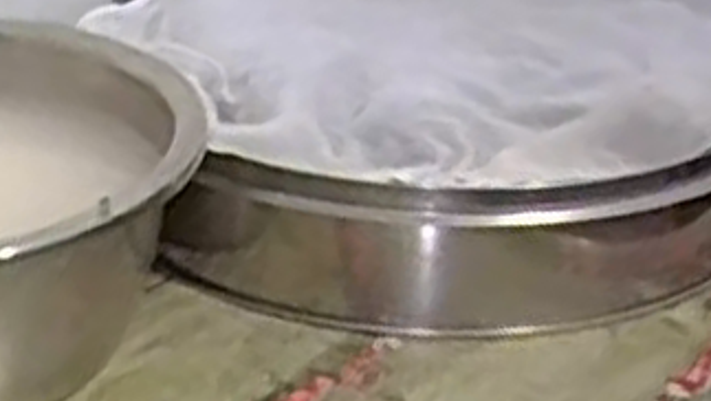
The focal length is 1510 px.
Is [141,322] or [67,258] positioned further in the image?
[141,322]

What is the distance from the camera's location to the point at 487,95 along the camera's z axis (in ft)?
3.27

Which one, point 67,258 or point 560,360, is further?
point 560,360

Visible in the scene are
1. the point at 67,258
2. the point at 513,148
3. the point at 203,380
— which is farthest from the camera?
the point at 513,148

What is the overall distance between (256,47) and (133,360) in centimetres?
25.0

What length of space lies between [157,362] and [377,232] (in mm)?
156

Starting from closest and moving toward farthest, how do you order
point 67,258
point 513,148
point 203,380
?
1. point 67,258
2. point 203,380
3. point 513,148

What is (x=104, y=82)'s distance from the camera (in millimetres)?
986

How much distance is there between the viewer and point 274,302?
0.99 m

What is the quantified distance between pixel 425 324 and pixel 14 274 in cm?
30.0

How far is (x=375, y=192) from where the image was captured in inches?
36.30

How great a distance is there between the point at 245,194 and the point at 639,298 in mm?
273

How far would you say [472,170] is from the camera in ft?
3.02

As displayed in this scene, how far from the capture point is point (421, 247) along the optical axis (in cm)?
94.1

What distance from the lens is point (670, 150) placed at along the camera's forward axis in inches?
38.73

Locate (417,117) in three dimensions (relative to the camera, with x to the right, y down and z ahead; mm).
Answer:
(39, -52, 964)

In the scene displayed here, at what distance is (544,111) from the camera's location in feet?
3.25

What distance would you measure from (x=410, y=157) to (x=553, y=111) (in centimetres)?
10.2

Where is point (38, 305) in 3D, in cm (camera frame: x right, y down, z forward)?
(-16.8, 5.5, 80.0)

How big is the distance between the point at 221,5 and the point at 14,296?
1.126 feet

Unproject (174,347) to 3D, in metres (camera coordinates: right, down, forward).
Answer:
(-0.110, 0.089, 0.920)

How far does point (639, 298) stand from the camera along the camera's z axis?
3.297 feet
